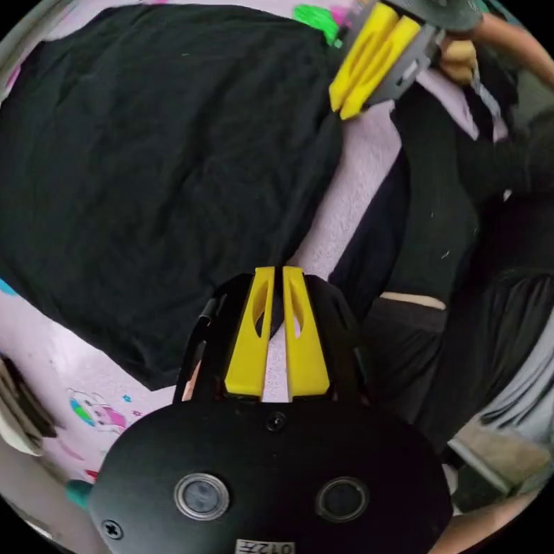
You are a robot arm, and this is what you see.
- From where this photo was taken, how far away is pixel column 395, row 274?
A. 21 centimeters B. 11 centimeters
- A.
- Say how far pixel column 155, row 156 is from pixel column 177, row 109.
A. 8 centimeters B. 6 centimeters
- B.
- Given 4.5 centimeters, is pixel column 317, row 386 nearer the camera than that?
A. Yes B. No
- B.
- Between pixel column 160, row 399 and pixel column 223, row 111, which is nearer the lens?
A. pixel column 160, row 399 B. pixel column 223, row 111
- B.
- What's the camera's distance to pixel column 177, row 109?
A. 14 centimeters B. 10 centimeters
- A.
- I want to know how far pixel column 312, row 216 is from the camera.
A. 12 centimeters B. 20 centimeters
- B.
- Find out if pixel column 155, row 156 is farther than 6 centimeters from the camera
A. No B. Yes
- B.
